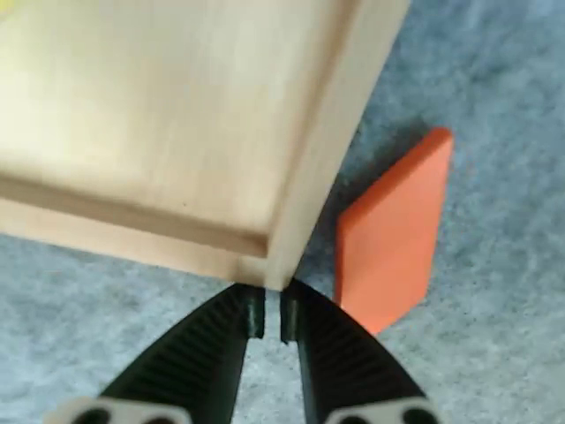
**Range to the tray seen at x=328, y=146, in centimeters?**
It's roughly 9.7 cm from the lens.

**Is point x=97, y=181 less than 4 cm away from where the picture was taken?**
nope

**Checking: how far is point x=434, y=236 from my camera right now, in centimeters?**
10.7 cm from the camera.

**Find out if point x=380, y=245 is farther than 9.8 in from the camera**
nope

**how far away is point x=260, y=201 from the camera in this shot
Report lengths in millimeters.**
That's 107 mm.

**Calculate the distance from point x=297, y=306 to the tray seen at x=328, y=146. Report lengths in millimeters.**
44 mm or so.

